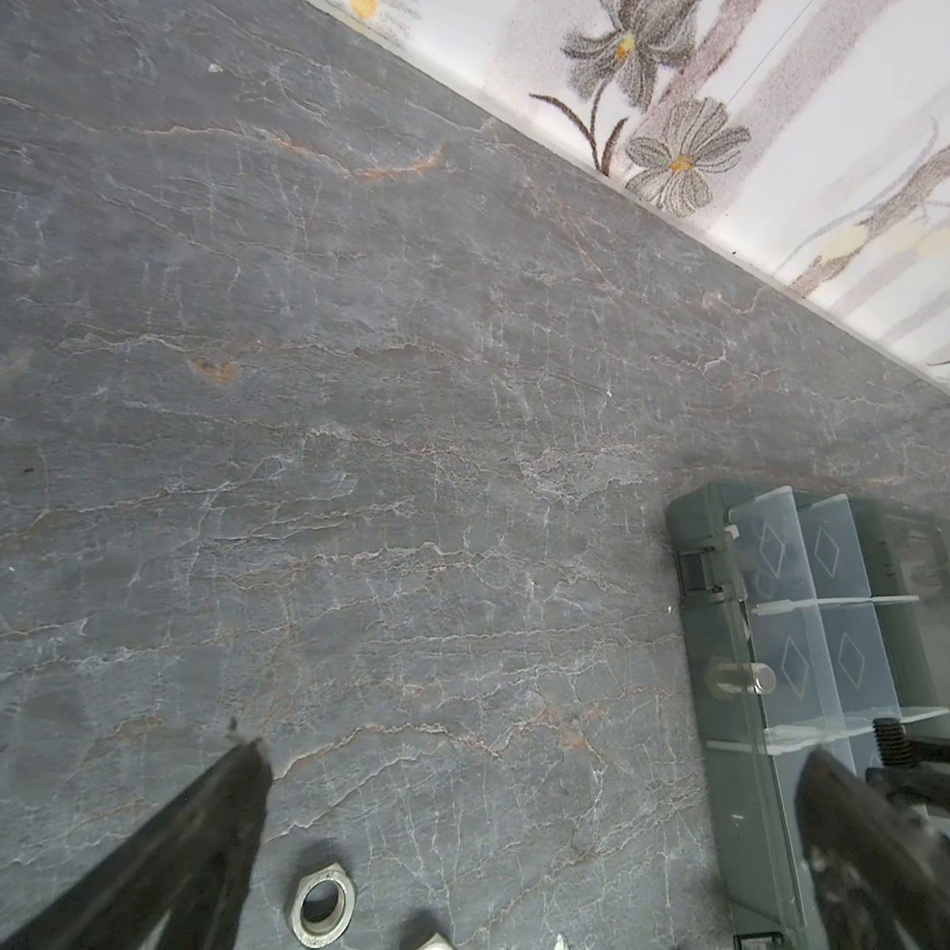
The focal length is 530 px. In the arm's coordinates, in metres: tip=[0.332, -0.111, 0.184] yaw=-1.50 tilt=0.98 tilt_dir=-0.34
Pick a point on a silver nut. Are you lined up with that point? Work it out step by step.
Silver nut: pixel (341, 882)
Spot straight below the gripper: (325, 734)
Error right in the picture ≈ 0.010 m
Error up in the picture ≈ -0.050 m
Picture right, in the arm's axes = (cos(yaw), sin(yaw)) = (cos(-1.50), sin(-1.50)) = (0.071, -0.997)
Picture up, in the arm's axes = (-sin(yaw), cos(yaw)) = (0.997, 0.071)
Move = error right · picture right + error up · picture up = 0.010 · (0.071, -0.997) + (-0.050) · (0.997, 0.071) = (-0.049, -0.014) m
New position = tip + move = (0.332, -0.111) + (-0.049, -0.014) = (0.283, -0.125) m
Length of the move = √((-0.049)² + (-0.014)²) = 0.051 m
Lined up (within 0.02 m)? 0.051 ≥ 0.02, so no
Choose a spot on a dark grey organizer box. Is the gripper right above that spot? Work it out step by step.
Dark grey organizer box: pixel (858, 647)
Spot straight below the gripper: (325, 734)
Error right in the picture ≈ 0.336 m
Error up in the picture ≈ 0.044 m
Picture right, in the arm's axes = (cos(yaw), sin(yaw)) = (cos(-1.50), sin(-1.50)) = (0.071, -0.997)
Picture up, in the arm's axes = (-sin(yaw), cos(yaw)) = (0.997, 0.071)
Move = error right · picture right + error up · picture up = 0.336 · (0.071, -0.997) + 0.044 · (0.997, 0.071) = (0.068, -0.332) m
New position = tip + move = (0.332, -0.111) + (0.068, -0.332) = (0.400, -0.443) m
Length of the move = √(0.068² + (-0.332)²) = 0.339 m
Lined up (within 0.02 m)? 0.339 ≥ 0.02, so no
